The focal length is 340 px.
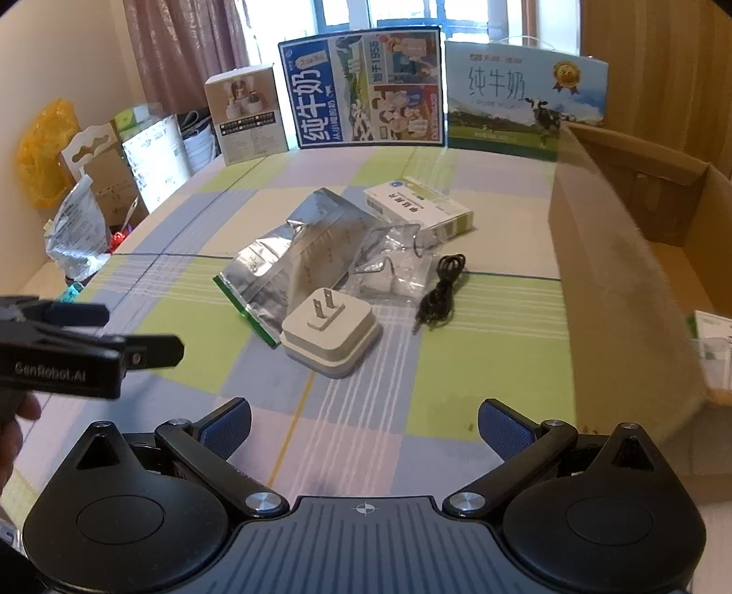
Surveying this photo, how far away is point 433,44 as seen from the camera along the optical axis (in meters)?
0.444

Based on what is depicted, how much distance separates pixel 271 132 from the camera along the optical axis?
23.74 inches

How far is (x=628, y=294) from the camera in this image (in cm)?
14.3

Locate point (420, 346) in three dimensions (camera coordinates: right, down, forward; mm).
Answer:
(42, 38, 267)

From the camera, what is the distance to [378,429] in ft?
0.714

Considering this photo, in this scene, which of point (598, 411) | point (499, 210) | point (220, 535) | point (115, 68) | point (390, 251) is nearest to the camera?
point (220, 535)

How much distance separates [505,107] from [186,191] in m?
0.581

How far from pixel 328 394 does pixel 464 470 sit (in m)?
0.109

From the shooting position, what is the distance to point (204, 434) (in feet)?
0.280

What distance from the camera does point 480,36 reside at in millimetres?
2272

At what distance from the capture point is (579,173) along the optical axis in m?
0.238

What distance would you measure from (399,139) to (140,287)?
1.591 feet

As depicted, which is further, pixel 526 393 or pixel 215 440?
pixel 526 393

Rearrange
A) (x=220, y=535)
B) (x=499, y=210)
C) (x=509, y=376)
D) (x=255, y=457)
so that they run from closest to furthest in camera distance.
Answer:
1. (x=220, y=535)
2. (x=255, y=457)
3. (x=509, y=376)
4. (x=499, y=210)

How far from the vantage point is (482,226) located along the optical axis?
381 mm

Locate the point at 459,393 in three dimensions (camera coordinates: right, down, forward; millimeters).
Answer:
(65, 67, 232)

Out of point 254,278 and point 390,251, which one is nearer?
point 254,278

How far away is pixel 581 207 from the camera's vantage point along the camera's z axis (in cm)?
23.6

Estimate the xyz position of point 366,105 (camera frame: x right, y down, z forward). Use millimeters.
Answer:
(0, -339, 547)

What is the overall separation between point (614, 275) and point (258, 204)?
0.454 m

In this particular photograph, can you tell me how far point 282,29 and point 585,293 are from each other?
9.283 feet

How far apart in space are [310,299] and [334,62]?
46.0 cm

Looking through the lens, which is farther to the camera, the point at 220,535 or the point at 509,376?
the point at 509,376
